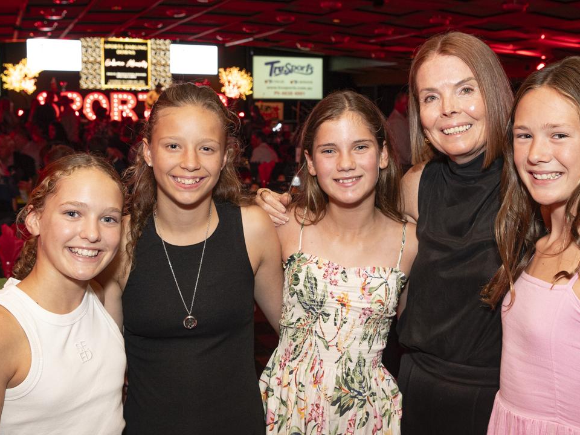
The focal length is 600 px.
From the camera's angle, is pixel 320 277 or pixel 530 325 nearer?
pixel 530 325

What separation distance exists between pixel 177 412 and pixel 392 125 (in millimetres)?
6303

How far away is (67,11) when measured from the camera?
10.4 m

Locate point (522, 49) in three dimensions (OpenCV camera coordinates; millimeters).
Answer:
(5278, -3802, 13352)

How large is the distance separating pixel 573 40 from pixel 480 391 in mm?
11867

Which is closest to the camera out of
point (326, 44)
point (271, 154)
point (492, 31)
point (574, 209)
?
point (574, 209)

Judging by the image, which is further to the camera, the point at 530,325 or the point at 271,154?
the point at 271,154

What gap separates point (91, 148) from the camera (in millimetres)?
5908

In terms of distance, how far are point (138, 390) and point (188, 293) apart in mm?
329

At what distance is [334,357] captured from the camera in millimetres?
2010

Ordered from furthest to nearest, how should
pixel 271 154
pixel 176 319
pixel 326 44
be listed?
pixel 326 44 → pixel 271 154 → pixel 176 319

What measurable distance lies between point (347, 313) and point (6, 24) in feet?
41.2

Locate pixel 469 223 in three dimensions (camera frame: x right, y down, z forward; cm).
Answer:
(57, 2, 188)

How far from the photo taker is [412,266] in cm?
208

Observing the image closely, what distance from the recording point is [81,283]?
1632mm

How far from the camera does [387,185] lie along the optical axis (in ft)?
7.26

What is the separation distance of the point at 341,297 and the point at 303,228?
1.03 ft

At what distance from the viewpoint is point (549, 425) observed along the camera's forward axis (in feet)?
4.76

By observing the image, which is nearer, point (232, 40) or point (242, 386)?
point (242, 386)

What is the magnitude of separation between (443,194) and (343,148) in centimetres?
37

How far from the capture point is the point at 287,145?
981cm

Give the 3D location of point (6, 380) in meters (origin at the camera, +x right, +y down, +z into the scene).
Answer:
(-0.64, 0.37, 1.39)

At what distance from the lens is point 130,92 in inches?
632
